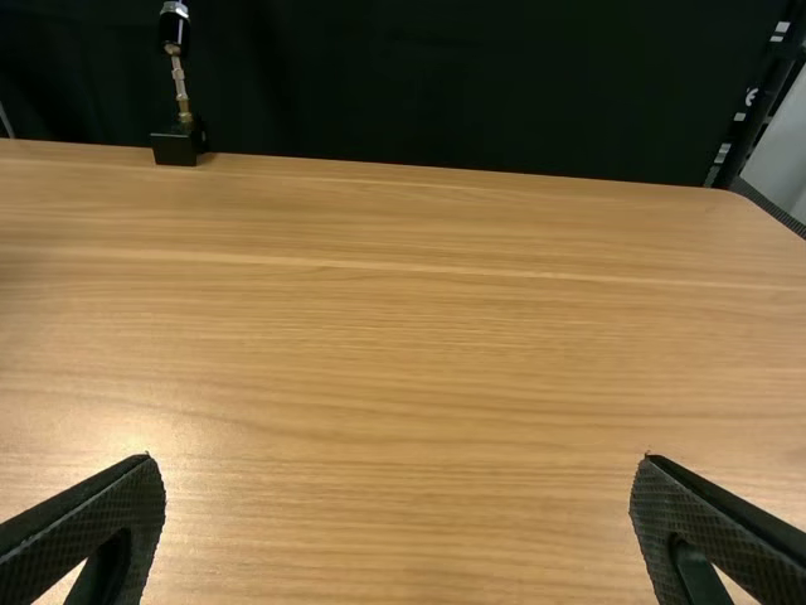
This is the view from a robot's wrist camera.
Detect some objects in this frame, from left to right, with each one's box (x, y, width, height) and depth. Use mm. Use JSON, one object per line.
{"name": "black curtain", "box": [0, 0, 786, 185], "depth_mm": 747}
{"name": "black metal pole", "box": [713, 0, 93, 189], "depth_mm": 779}

